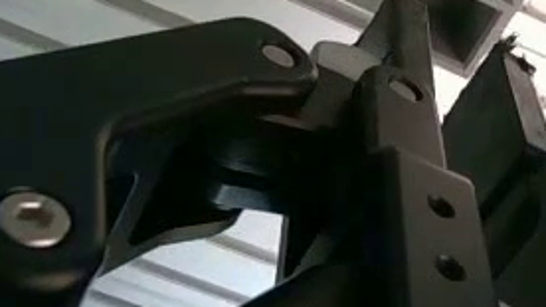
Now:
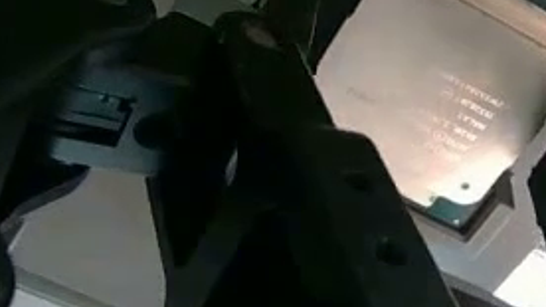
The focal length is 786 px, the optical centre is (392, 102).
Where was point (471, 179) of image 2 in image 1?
out of view
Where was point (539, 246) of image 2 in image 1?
out of view
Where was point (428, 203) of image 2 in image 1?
out of view
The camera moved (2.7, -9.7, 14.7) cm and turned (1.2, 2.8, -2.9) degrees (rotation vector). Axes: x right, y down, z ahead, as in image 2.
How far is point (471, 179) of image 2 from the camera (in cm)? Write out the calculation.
In image 1: out of view, so can't triangulate
Depth ≈ 15.7 cm
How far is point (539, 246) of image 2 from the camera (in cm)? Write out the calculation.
In image 1: out of view, so can't triangulate
Depth ≈ 19.1 cm
